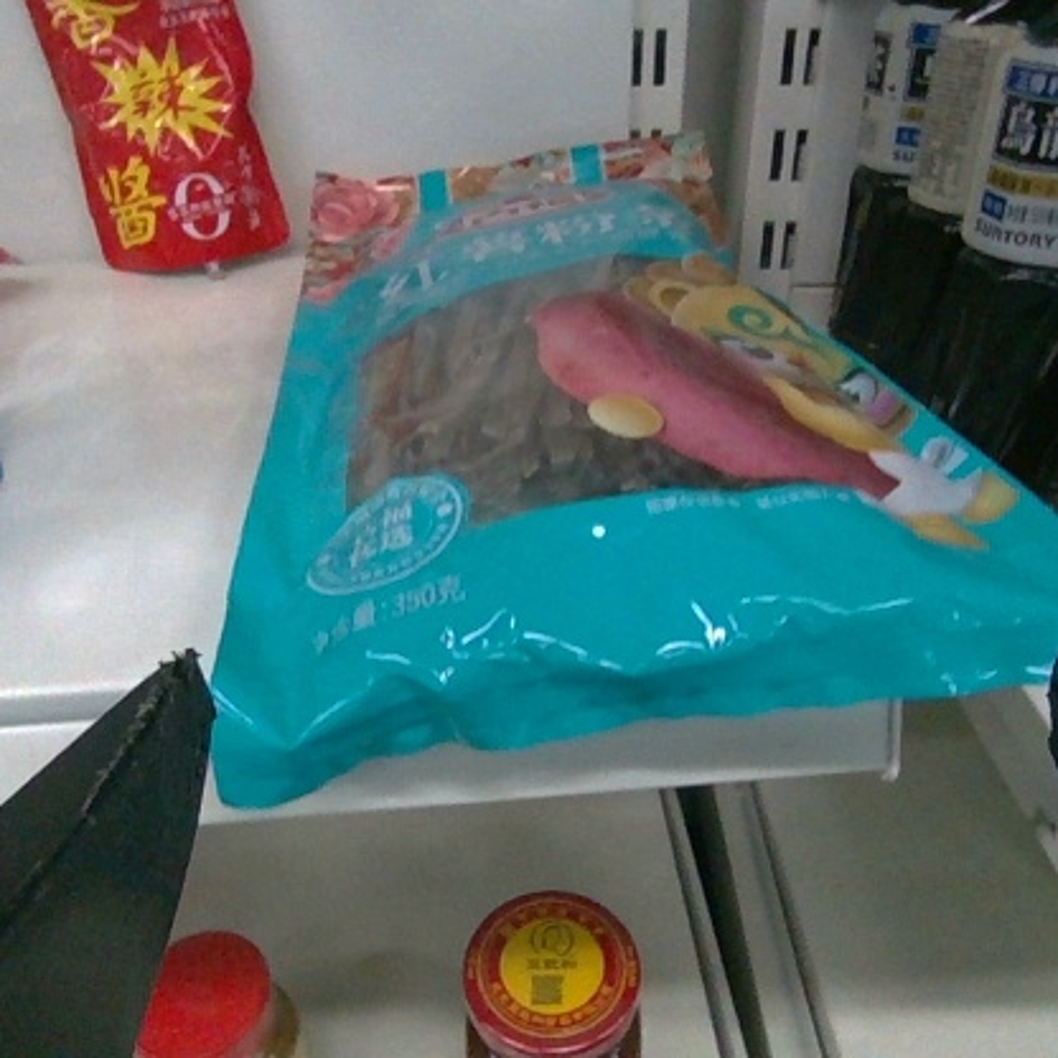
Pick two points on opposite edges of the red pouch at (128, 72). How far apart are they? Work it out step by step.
Real size ≈ 9.1 cm
Endpoints: (59, 95), (246, 36)
Size in pixels = sqrt((246 - 59)^2 + (95 - 36)^2) = 196 px
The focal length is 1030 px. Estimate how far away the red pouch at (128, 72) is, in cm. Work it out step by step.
Depth = focal length * real size / size in pixels = 1030 * 9.1 / 196 = 47.8 cm
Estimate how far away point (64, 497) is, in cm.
32.7
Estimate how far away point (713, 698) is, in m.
0.220
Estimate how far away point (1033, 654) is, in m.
0.218
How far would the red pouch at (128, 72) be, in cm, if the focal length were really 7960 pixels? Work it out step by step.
Depth = focal length * real size / size in pixels = 7960 * 9.1 / 196 = 369.6 cm
